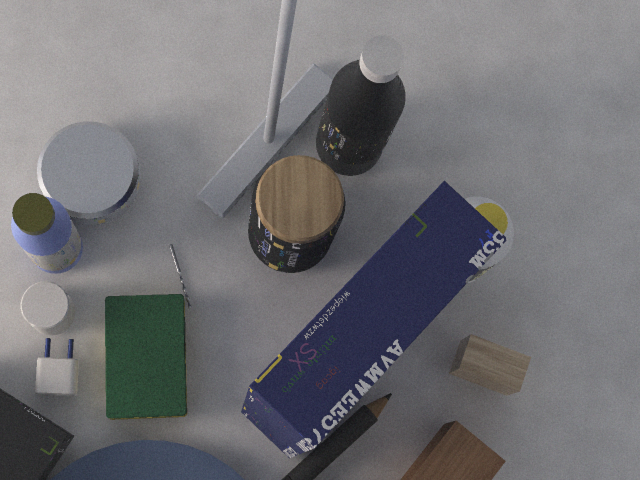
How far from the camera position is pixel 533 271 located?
1105mm

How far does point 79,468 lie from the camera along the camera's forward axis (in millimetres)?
1023

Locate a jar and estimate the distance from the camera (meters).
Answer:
[295, 213], 0.957 meters

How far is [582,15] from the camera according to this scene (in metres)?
1.156

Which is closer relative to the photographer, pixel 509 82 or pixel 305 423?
pixel 305 423

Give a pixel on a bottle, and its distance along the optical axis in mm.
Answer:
[362, 108], 948 mm

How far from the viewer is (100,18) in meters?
1.118

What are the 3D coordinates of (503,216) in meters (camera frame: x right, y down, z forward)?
(0.143, -0.018, 0.978)

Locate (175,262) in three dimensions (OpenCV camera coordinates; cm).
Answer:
(-12.4, 1.9, 107.7)

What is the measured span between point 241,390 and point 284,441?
0.133 meters

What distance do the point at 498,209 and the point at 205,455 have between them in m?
0.313

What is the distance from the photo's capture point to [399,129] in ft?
3.675

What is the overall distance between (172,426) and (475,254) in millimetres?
361

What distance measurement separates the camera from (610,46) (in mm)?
1152

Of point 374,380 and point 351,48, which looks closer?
point 374,380

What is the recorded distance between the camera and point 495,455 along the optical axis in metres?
1.014

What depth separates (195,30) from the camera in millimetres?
1123

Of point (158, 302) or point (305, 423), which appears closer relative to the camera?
point (305, 423)

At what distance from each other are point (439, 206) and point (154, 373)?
0.334m
